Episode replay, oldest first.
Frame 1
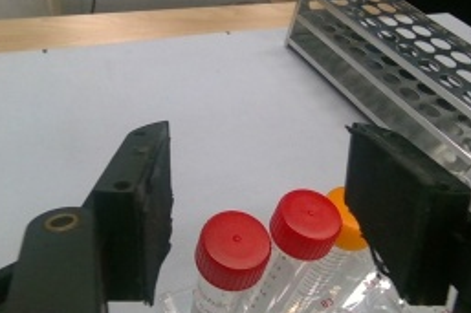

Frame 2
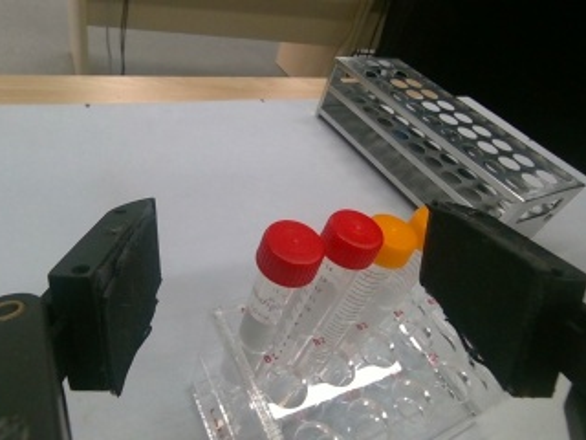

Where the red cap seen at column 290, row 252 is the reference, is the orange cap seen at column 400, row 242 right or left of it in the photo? right
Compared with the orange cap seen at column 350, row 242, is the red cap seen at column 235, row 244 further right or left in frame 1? left
